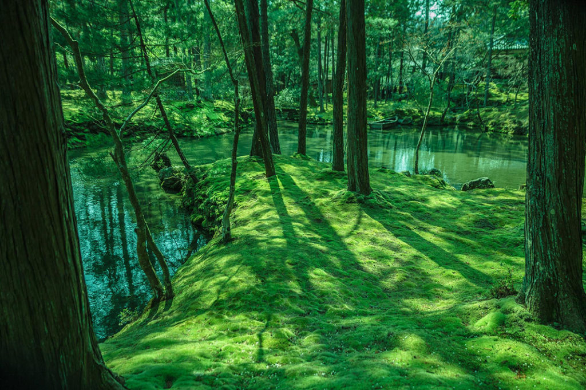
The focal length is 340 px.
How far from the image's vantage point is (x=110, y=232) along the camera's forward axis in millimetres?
11258

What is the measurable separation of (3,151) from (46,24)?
35.2 inches

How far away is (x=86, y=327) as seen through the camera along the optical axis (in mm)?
2588

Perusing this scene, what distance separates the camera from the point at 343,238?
8.38 metres

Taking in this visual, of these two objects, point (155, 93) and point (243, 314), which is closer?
point (243, 314)

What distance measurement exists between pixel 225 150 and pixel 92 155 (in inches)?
328

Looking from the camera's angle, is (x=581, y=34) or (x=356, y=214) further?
(x=356, y=214)

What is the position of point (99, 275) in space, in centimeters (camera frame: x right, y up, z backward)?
(-501, -207, -869)

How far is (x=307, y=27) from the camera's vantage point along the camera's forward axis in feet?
45.6

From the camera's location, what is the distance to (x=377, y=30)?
1319 inches

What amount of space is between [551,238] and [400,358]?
7.36 feet

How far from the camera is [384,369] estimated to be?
3455 millimetres

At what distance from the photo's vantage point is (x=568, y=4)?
3.56m

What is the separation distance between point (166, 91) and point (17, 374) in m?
8.32

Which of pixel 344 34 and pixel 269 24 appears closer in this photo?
pixel 344 34

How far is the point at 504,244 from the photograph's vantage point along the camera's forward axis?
25.3 ft

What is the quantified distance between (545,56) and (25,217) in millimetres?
5107

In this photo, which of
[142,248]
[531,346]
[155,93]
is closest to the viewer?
[531,346]

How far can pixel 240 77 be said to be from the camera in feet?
37.2

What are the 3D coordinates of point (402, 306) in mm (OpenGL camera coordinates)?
(1819, -1852, -5578)

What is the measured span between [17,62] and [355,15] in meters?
8.59

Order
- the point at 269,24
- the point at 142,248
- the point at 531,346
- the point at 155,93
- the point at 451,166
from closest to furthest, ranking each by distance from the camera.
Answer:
the point at 531,346 < the point at 142,248 < the point at 155,93 < the point at 451,166 < the point at 269,24

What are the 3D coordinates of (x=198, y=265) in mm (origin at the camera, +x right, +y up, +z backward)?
(-2159, -1614, -7707)
